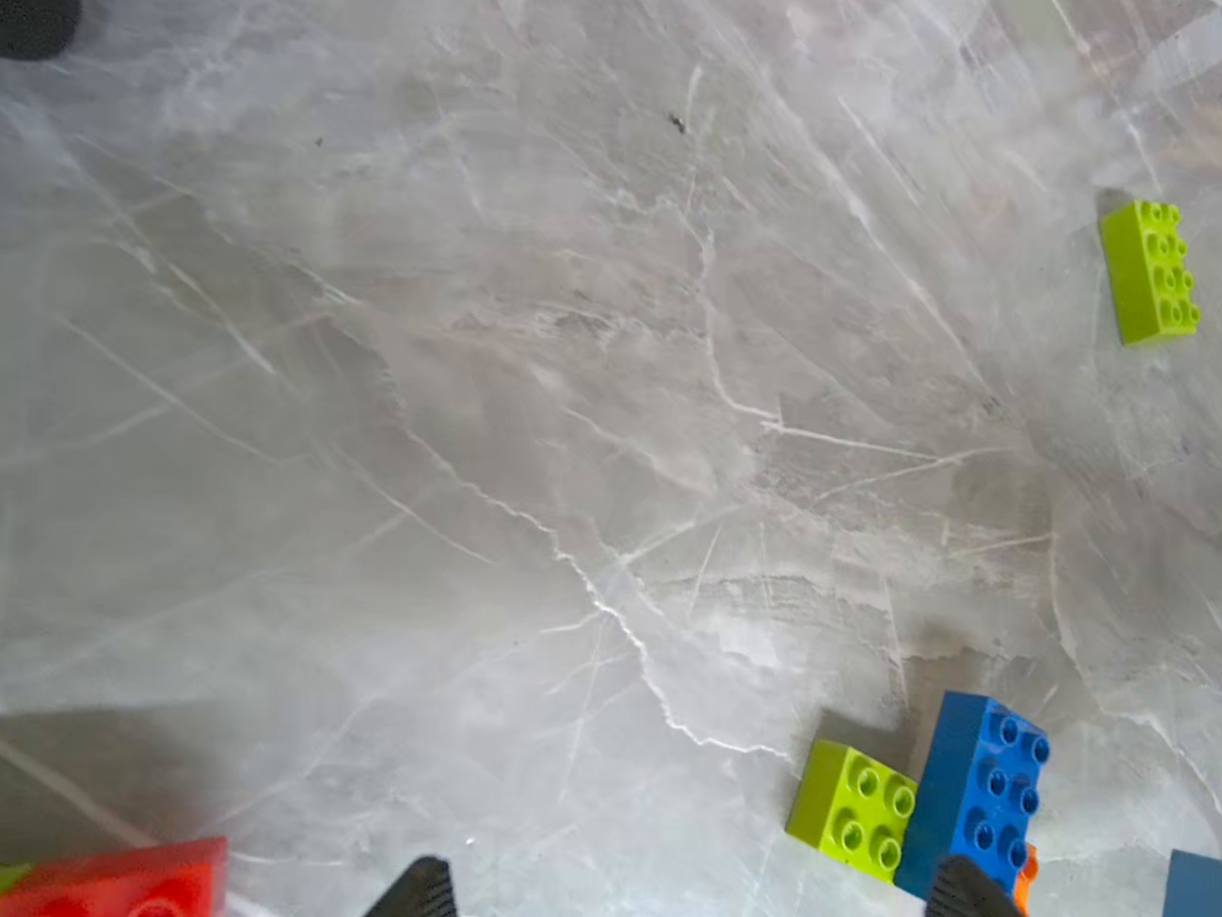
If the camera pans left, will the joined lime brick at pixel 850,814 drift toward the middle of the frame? no
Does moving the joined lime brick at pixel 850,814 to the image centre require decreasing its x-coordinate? yes
